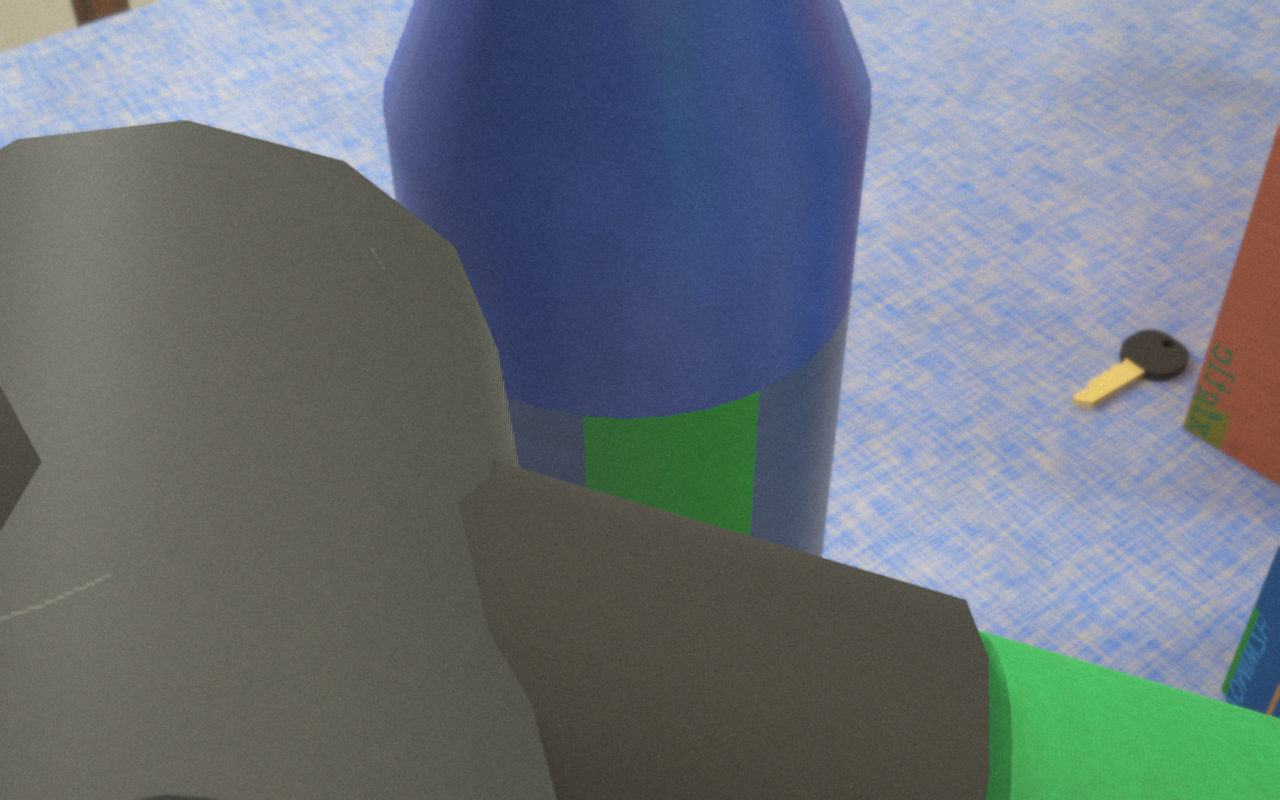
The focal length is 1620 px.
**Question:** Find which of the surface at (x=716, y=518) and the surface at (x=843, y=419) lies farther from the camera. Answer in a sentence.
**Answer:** Of the pair the surface at (x=716, y=518) and the surface at (x=843, y=419), the one farther out is the surface at (x=843, y=419).

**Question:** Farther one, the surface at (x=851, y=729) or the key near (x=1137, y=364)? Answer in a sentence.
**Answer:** Of the surface at (x=851, y=729) and the key near (x=1137, y=364), the one sitting further away is the key near (x=1137, y=364).

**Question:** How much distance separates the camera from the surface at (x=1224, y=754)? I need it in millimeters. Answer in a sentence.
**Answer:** The surface at (x=1224, y=754) is at a depth of 145 millimeters.

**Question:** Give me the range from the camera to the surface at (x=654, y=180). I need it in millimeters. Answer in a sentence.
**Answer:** Along the camera's viewing axis, the surface at (x=654, y=180) is 222 millimeters out.

